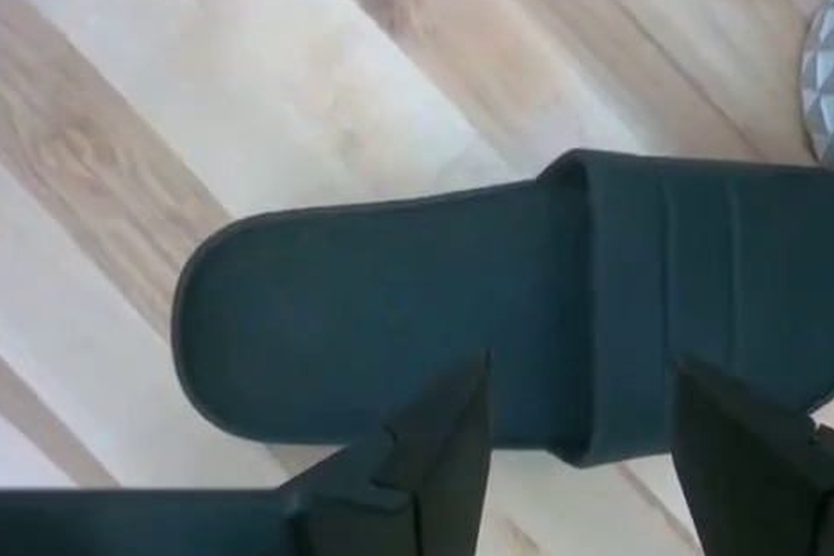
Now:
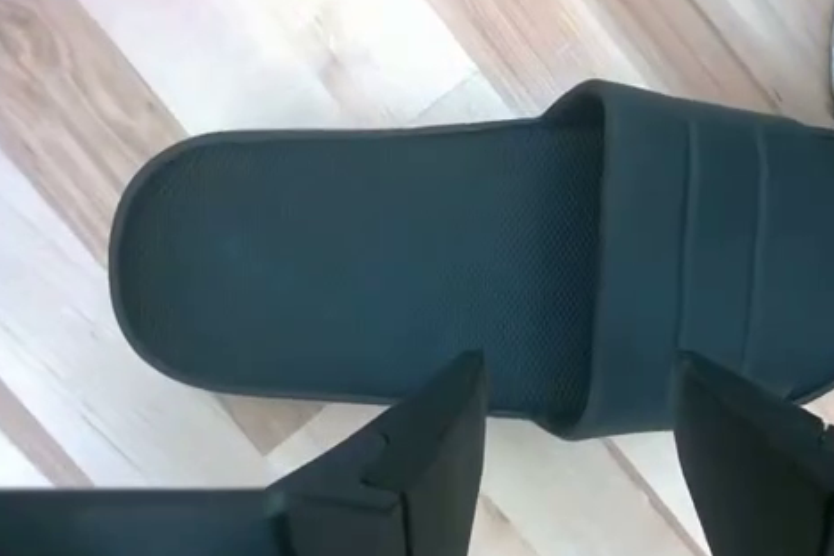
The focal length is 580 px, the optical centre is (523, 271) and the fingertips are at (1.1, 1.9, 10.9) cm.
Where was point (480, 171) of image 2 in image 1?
[486, 232]
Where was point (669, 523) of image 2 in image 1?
[684, 539]
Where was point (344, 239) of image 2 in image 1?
[373, 302]
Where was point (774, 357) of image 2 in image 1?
[765, 379]
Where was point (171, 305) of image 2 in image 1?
[227, 370]
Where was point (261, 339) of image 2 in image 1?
[304, 394]
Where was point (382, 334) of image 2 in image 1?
[408, 382]
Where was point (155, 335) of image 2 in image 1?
[215, 398]
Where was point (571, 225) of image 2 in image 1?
[569, 274]
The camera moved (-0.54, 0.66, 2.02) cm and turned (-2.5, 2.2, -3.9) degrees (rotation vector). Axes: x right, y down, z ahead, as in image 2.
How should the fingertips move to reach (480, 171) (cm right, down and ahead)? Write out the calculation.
In image 1: (486, 232)
Lens distortion: small
Without the rotation = (486, 232) rotated by (2.5, -2.2, 3.9) degrees = (467, 203)
Disparity in y = 203 - 171 = 32 px
Pixels from centre = 203 - 271 = -68 px
Depth = (focal length · move down - pixels from centre · move ahead) / disparity = (580 · 0.66 - (-68) · 2.02) / 32 = (382.8 - (-137.36)) / 32 = 520.16 / 32 = 16.3 cm
Right of the camera = (x - centre x) · depth / focal length = (480 - 523) · 16.3 / 580 = -1.2 cm
Down from the camera = (y - centre y) · depth / focal length = (171 - 271) · 16.3 / 580 = -2.8 cm
From the fingertips = (right, down, depth) - fingertips = (-1.2, -2.8, 16.3) - (1.1, 1.9, 10.9) = (-2.3, -4.7, 5.4) cm
Is that point where the fingertips would close? no
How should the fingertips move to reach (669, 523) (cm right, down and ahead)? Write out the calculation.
In image 1: (684, 539)
Lens distortion: small
Without the rotation = (684, 539) rotated by (2.5, -2.2, 3.9) degrees = (640, 516)
Disparity in x = 640 - 669 = -29 px
Pixels from centre = 640 - 523 = 117 px
Depth = (focal length · move right - pixels from centre · move ahead) / disparity = (580 · (-0.54) - 117 · 2.02) / (-29) = (-313.2 - 236.34) / (-29) = -549.54 / (-29) = 18.9 cm
Right of the camera = (x - centre x) · depth / focal length = (669 - 523) · 18.9 / 580 = 4.8 cm
Down from the camera = (y - centre y) · depth / focal length = (523 - 271) · 18.9 / 580 = 8.2 cm
From the fingertips = (right, down, depth) - fingertips = (4.8, 8.2, 18.9) - (1.1, 1.9, 10.9) = (3.7, 6.3, 8.0) cm
Is that point where the fingertips would close? no
